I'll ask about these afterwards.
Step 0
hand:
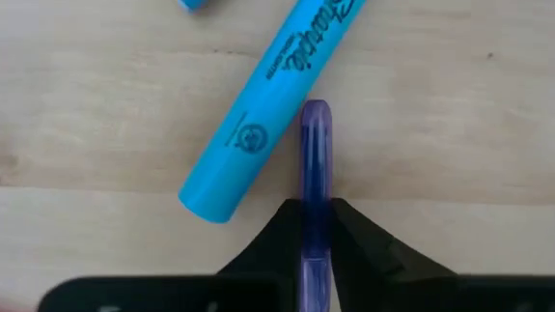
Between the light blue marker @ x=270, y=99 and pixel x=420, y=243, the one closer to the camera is the light blue marker @ x=270, y=99.
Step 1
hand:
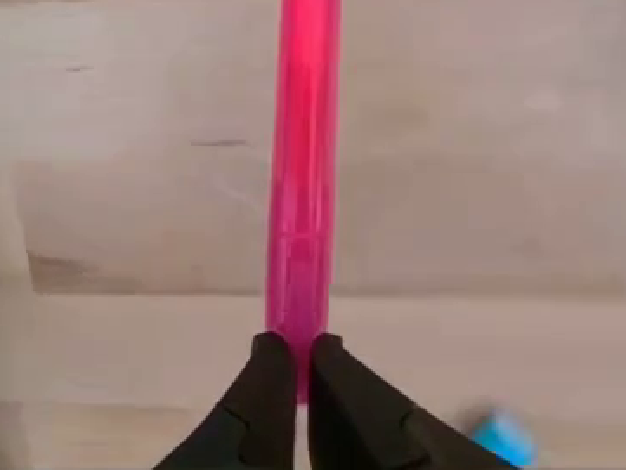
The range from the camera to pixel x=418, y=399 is 20.1 centimeters.
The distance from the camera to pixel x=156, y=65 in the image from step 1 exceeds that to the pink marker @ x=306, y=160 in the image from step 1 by 6.0 centimeters.
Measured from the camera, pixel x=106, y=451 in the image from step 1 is 21.0 centimeters away.
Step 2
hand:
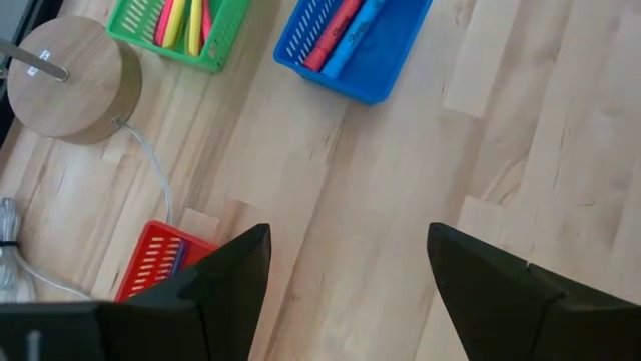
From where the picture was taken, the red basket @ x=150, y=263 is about 30.7 centimeters away.
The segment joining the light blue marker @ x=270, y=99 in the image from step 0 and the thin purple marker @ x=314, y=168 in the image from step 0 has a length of 2.7 centimeters.
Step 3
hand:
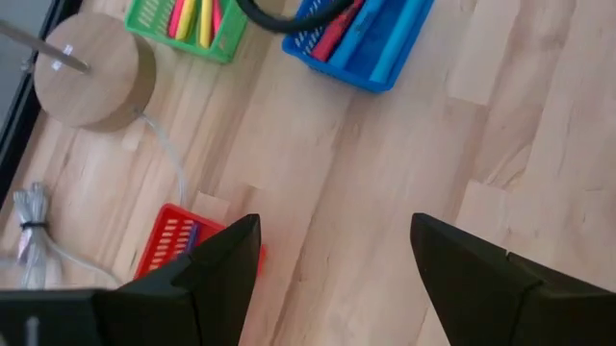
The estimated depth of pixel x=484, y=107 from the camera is 31.9 centimeters.
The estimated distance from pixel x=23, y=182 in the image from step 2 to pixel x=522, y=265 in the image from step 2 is 50.4 centimeters.
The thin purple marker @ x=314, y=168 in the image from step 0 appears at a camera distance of 10.0 centimeters.
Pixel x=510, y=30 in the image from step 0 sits 10.7 centimeters from the camera.
